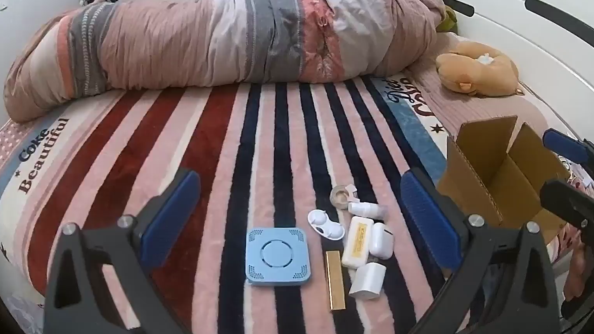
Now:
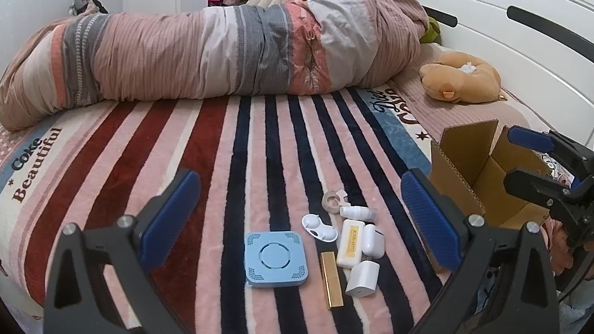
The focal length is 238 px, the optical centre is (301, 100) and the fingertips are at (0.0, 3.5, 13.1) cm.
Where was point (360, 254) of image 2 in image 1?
[367, 254]
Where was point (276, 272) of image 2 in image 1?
[276, 271]
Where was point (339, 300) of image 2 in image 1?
[341, 303]
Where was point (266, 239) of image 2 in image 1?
[268, 236]
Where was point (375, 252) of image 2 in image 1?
[383, 252]
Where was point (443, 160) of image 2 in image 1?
[458, 156]
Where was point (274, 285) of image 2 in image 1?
[275, 284]
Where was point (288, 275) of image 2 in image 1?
[289, 275]
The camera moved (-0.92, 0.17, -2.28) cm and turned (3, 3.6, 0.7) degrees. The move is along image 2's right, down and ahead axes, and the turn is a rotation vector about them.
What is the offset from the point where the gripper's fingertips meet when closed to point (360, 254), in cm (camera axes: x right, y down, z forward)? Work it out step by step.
Same point in image 1: (367, 254)
Lens distortion: large, but it mostly cancels out here
Without the rotation = (367, 254) rotated by (-3, -3.6, -0.7) degrees = (355, 269)
Shift in y = 269 - 254 = 15 px
Pixels from centre = 269 - 100 = 169 px
Depth = (focal length * move down - pixels from centre * move ahead) / shift = (238 * 0.17 - 169 * (-2.28)) / 15 = (40.46 - (-385.32)) / 15 = 425.78 / 15 = 28.4 cm
Right of the camera ~ 8.6 cm
Down from the camera ~ 22.2 cm
Offset = (right, down, depth) - fingertips = (8.6, 22.2, 28.4) - (0.0, 3.5, 13.1) = (8.6, 18.7, 15.3) cm
Would the fingertips close on that exact spot? no
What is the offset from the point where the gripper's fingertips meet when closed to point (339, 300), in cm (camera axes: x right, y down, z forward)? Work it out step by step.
Same point in image 1: (341, 303)
Lens distortion: too large to triangulate
Depth ~ 21.7 cm
Right of the camera ~ 4.8 cm
Down from the camera ~ 25.1 cm
Offset = (right, down, depth) - fingertips = (4.8, 25.1, 21.7) - (0.0, 3.5, 13.1) = (4.8, 21.6, 8.6) cm
Would the fingertips close on that exact spot? no
